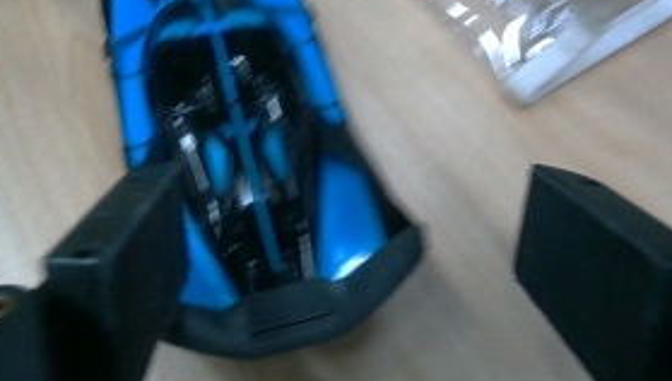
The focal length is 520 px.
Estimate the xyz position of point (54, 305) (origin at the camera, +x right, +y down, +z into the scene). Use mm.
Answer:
(-36, 14, 64)

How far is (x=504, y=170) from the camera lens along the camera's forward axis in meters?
0.17

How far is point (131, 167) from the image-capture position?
0.13m

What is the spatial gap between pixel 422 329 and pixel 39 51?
0.16 m

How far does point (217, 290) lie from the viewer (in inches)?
4.22

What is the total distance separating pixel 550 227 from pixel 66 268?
3.00 inches

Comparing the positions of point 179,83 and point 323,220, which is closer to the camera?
point 323,220

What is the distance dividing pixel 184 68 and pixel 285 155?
1.72 inches

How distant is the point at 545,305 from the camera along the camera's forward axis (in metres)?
0.10

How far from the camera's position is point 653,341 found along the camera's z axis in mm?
71

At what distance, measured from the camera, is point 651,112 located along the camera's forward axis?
18.6cm

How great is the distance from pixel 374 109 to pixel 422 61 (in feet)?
0.10

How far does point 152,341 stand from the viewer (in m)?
0.08

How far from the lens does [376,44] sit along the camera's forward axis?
0.19m

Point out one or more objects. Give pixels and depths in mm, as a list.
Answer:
- car (242, 129): 140 mm

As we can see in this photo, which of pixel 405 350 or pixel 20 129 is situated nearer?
pixel 405 350

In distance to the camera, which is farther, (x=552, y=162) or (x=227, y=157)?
(x=552, y=162)

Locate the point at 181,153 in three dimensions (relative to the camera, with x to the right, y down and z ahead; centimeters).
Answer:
(-4.1, -1.0, 13.7)
